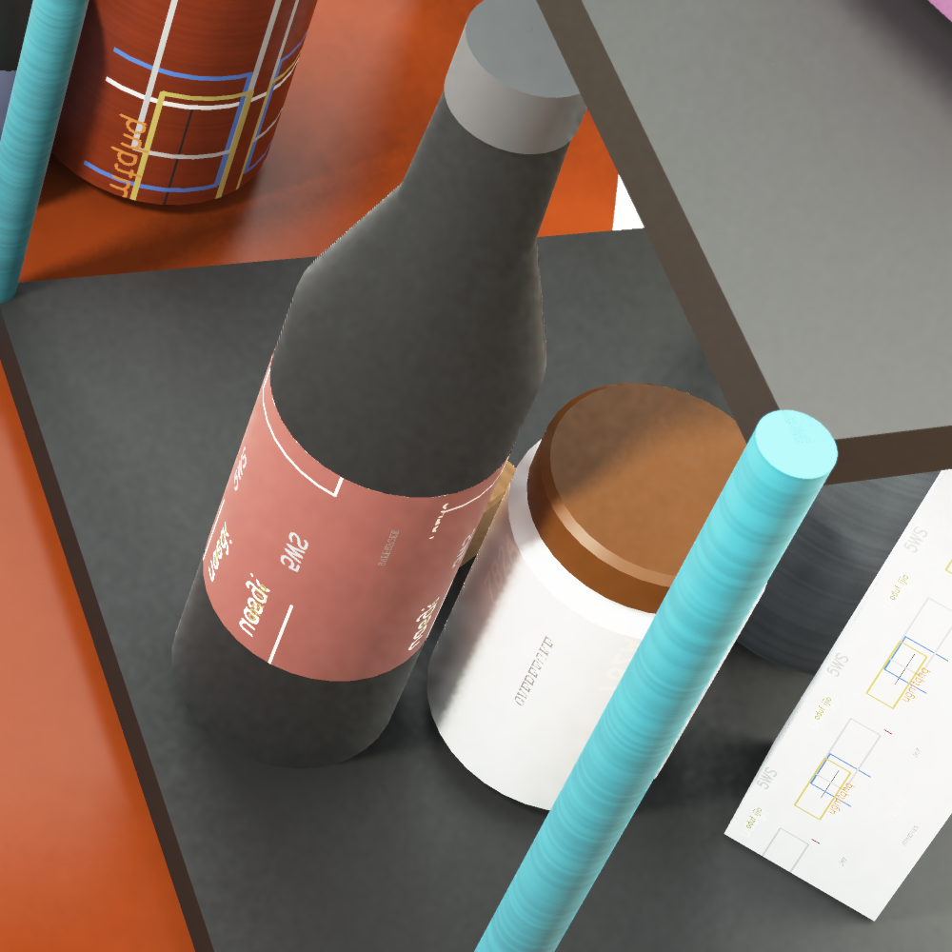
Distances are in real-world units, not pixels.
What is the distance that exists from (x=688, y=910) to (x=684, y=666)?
303 millimetres

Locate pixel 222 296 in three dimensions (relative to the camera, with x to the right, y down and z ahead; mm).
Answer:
(-71, -51, 925)

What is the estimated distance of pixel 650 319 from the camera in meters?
0.965

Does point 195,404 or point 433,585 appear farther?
point 195,404

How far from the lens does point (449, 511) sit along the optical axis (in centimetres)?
75.7

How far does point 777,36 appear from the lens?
0.570 meters

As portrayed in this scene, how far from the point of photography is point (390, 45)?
1026 mm

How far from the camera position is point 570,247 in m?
0.974

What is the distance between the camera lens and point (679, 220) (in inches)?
21.22

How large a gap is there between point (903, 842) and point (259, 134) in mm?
283

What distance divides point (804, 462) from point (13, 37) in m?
0.421

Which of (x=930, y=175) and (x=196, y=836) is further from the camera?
(x=196, y=836)

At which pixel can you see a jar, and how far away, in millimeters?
(575,580), 781 millimeters

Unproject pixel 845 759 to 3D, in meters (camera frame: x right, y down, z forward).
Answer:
(0.092, 0.070, 0.817)

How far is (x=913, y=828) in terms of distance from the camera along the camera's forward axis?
0.822m

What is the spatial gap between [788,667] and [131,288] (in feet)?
0.691

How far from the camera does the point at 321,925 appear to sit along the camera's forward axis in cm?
80.7

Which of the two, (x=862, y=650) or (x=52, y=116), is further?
(x=52, y=116)
